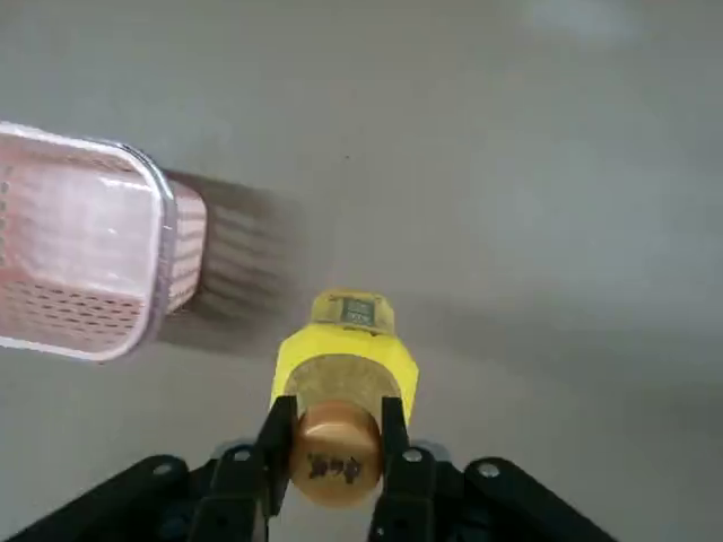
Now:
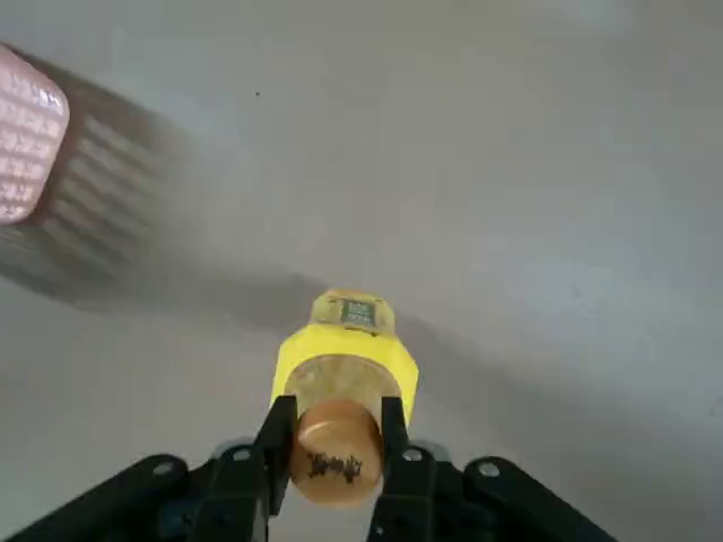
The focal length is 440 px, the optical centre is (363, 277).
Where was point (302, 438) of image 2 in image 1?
moved
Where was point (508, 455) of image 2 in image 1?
[601, 399]
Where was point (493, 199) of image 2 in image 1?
[552, 202]
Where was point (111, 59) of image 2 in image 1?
[226, 157]
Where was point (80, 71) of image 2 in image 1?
[204, 172]
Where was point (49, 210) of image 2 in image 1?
[204, 287]
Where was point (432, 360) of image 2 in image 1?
[527, 338]
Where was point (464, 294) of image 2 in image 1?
[543, 281]
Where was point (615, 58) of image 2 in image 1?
[631, 65]
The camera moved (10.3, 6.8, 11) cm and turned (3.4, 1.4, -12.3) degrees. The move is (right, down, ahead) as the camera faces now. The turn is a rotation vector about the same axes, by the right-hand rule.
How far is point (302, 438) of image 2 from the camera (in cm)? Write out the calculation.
Match in image 1: it moved, so can't triangulate
Depth by eye ≈ 13.4 cm
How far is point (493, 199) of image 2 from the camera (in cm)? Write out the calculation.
Match in image 1: (552, 202)
Lens distortion: small
Corrected for the turn = (552, 202) rotated by (-3.4, -1.4, 12.3) degrees = (547, 269)
Disparity in y = 269 − 199 = 70 px
Pixels from centre = 269 − 277 = -8 px
Depth = (focal length × move down − pixels from centre × move ahead) / disparity = (440 × 6.8 − (-8) × 11) / 70 = (2992 − (-88)) / 70 = 3080 / 70 = 44.0 cm
